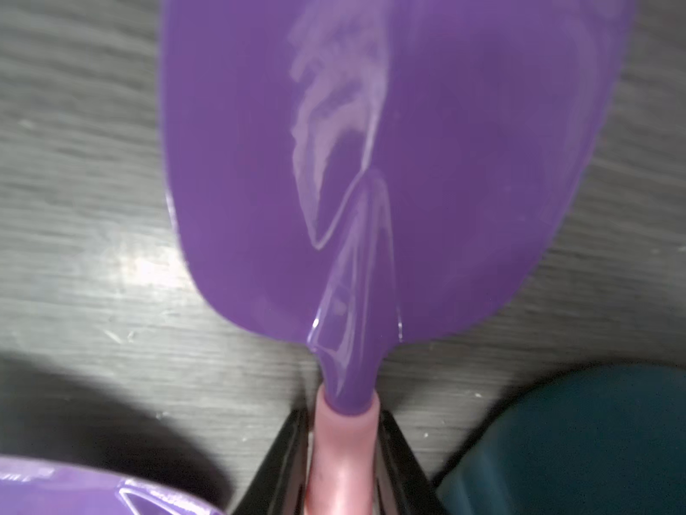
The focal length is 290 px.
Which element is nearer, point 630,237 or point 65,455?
point 630,237

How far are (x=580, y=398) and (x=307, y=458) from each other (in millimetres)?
88

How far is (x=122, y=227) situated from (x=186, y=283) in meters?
0.016

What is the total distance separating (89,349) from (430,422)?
0.106m

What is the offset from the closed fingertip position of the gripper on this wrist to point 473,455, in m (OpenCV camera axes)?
(0.045, 0.014, 0.005)

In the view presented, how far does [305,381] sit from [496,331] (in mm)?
58

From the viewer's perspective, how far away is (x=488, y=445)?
0.317 feet

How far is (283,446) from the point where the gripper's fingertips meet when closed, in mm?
25

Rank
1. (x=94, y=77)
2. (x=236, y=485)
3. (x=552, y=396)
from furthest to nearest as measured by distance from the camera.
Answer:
(x=236, y=485) → (x=552, y=396) → (x=94, y=77)

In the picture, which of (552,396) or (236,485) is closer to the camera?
(552,396)

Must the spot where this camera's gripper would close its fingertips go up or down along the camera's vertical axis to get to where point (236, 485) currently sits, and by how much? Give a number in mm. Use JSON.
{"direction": "down", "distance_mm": 32}

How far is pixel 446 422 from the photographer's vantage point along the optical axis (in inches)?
4.08

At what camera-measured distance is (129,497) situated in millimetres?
95

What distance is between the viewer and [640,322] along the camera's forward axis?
87 millimetres

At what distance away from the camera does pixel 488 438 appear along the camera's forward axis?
99mm

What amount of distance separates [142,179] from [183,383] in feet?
0.181

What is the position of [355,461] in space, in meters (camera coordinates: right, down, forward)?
(0.003, 0.049, 0.075)

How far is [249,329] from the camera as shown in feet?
0.240

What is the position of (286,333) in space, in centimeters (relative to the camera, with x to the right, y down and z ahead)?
(-1.5, 1.8, 7.3)

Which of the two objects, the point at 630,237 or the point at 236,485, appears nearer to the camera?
the point at 630,237

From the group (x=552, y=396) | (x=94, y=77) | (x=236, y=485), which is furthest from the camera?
(x=236, y=485)

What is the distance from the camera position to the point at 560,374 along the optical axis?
0.315 feet

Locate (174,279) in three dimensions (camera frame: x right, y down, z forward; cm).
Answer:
(-3.9, 0.5, 6.6)

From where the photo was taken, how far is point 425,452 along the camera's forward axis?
0.073 meters

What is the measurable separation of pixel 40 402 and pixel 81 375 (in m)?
0.018

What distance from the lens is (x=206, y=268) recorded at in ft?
0.212

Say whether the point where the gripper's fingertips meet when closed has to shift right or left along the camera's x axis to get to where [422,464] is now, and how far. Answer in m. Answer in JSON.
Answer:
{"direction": "right", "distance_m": 0.018}
